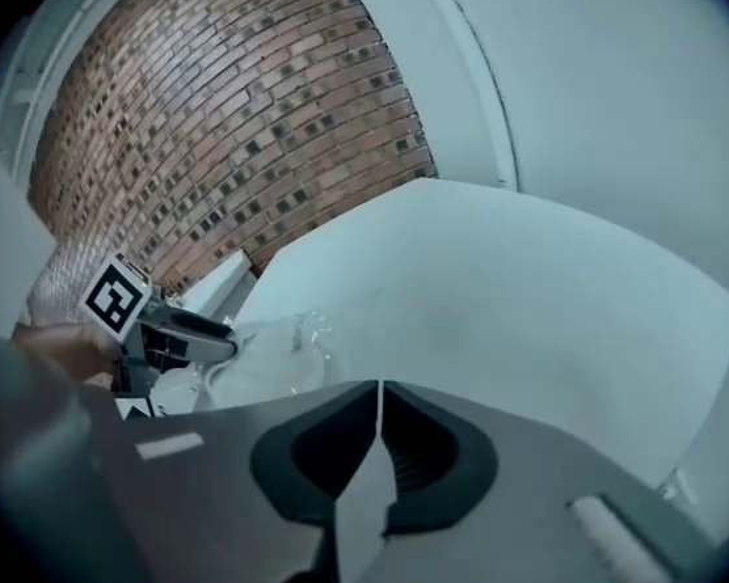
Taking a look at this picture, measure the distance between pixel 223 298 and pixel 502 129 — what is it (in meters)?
0.859

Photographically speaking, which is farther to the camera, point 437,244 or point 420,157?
point 420,157

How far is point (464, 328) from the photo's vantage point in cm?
14.8

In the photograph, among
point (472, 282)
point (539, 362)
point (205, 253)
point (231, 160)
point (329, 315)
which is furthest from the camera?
point (205, 253)

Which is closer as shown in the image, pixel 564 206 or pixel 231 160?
pixel 564 206

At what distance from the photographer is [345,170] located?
2.133 ft

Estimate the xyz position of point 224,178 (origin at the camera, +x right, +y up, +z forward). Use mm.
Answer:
(-533, 414, 611)

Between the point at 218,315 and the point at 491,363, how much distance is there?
68.5 centimetres

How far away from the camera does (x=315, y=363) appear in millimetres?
198

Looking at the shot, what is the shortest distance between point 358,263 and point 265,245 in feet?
2.036

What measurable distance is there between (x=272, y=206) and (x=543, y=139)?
815 millimetres

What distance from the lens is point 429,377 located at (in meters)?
0.133

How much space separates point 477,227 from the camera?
245 mm

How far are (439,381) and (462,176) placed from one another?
612 mm

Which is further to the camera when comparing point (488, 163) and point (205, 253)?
point (205, 253)

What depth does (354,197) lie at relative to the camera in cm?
70.8

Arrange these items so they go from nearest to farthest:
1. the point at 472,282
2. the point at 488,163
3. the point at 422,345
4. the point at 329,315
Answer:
the point at 422,345, the point at 472,282, the point at 329,315, the point at 488,163

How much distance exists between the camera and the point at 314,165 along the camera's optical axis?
24.79 inches

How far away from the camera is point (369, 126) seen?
566 mm

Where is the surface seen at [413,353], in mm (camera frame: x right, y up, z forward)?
(40, -51, 155)

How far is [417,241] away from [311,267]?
0.771 feet

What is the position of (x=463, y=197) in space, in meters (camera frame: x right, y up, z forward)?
(0.197, 0.192, 0.347)

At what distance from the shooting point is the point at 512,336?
0.121m
